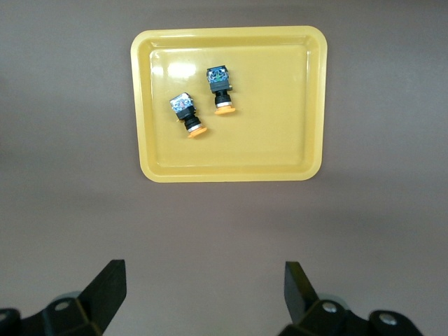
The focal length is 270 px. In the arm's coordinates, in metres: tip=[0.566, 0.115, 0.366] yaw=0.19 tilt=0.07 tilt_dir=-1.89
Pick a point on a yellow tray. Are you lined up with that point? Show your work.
Yellow tray: pixel (231, 172)
Where the gripper would land: (224, 165)
Offset right in the picture ≈ 0.011 m
Offset up in the picture ≈ -0.010 m
Picture right, in the arm's axes = (cos(yaw), sin(yaw)) = (cos(0.19), sin(0.19)) = (0.982, 0.189)
Picture up, in the arm's axes = (-sin(yaw), cos(yaw)) = (-0.189, 0.982)
Move = offset right × picture right + offset up × picture up = 0.011 × (0.982, 0.189) + (-0.010) × (-0.189, 0.982) = (0.013, -0.008) m
Goal = tip + move = (0.566, 0.115) + (0.013, -0.008) = (0.579, 0.107) m
Length of the move = √(0.013² + (-0.008)²) = 0.015 m
Lined up (within 0.02 m)? 0.015 < 0.02, so yes
